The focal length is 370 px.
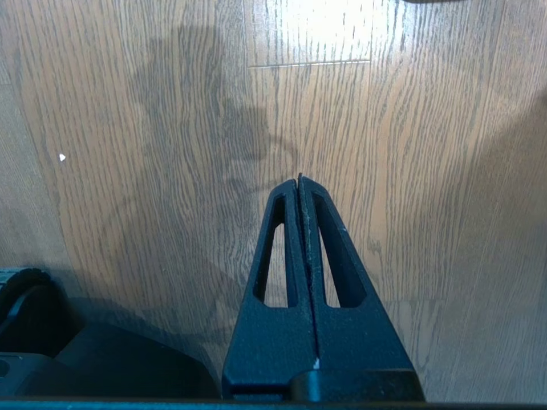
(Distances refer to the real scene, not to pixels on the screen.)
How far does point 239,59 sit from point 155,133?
0.405 feet

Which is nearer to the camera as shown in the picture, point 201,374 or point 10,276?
point 10,276

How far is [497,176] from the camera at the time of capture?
439mm

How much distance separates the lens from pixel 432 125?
410 millimetres

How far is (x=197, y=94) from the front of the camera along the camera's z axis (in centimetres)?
38.7

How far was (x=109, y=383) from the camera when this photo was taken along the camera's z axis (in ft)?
1.184

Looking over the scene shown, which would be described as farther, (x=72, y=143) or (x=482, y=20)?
(x=72, y=143)

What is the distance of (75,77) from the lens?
377 mm

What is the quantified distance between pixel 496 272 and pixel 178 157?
1.462 ft

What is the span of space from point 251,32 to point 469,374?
0.594 m

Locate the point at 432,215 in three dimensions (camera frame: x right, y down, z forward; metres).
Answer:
(0.195, 0.013, 0.457)

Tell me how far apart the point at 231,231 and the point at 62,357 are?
23.0 cm

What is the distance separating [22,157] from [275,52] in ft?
1.025

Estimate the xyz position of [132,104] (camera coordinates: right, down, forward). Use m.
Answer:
(-0.155, -0.110, 0.390)

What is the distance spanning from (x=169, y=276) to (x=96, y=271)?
0.319 ft

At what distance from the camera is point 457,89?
15.56 inches

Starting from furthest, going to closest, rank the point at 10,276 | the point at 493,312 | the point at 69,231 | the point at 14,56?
1. the point at 493,312
2. the point at 69,231
3. the point at 10,276
4. the point at 14,56

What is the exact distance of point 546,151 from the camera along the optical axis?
429mm

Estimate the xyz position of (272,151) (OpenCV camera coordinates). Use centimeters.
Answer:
(-0.4, -6.1, 41.5)

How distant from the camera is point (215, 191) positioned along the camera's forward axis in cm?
43.4

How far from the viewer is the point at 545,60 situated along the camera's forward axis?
1.272 feet

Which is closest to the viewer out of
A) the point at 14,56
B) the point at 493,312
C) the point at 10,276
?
the point at 14,56

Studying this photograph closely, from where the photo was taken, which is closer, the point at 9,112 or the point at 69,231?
the point at 9,112
